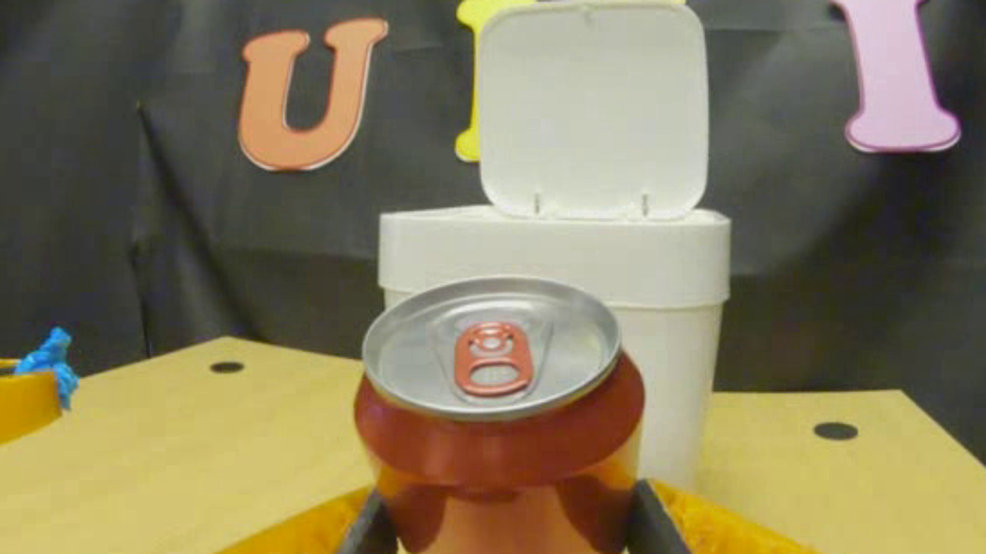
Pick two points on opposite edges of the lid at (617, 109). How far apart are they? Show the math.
Physical span ≈ 19.1 cm
Endpoints: (476, 109), (707, 109)
Span in pixels = 707 − 476 = 231 px
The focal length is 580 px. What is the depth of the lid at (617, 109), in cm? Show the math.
Distance from the camera = focal length × physical span / span in pixels = 580 × 19.1 / 231 = 48.0 cm
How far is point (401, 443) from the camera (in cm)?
10.5
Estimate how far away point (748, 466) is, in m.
0.521
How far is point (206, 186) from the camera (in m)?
0.967
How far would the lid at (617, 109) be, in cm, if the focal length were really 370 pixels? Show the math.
Distance from the camera = focal length × physical span / span in pixels = 370 × 19.1 / 231 = 30.6 cm
